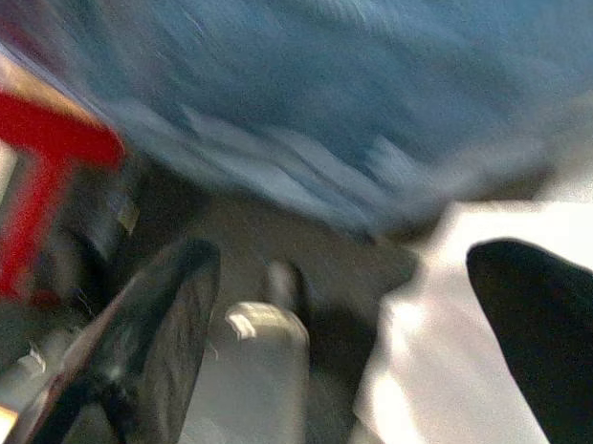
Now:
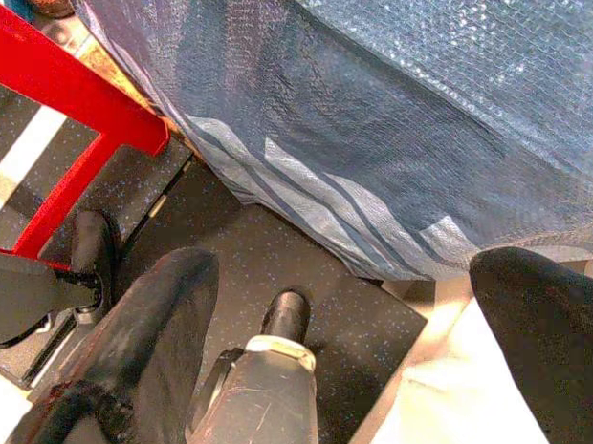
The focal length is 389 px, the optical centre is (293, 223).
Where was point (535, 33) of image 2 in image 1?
out of view
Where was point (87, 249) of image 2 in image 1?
[69, 273]
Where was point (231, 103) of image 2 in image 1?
[142, 83]
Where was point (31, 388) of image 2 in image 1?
hidden
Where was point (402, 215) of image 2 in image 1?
[342, 153]
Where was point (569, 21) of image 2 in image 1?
out of view
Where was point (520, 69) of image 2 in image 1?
out of view
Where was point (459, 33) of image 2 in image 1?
out of view
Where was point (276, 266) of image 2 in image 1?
[260, 243]
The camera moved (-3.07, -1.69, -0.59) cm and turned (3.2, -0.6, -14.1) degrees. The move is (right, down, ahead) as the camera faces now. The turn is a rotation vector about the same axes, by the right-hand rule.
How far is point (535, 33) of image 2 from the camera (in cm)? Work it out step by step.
Match in image 1: out of view, so can't triangulate
Depth by eye ≈ 12.9 cm
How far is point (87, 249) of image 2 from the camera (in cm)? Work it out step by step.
Match in image 1: (69, 273)
Lens distortion: small
With the camera's turn undone = (69, 273) rotated by (-3.2, 0.6, 14.1) degrees = (65, 239)
Disparity in x = 65 − 87 = -22 px
Pixels from centre = 65 − 293 = -228 px
Depth = (focal length × move right − pixels from centre × move ahead) ÷ disparity = (389 × (-3.07) − (-228) × (-0.59)) ÷ (-22) = (-1194.23 − 134.52) ÷ (-22) = -1328.75 ÷ (-22) = 60.4 cm
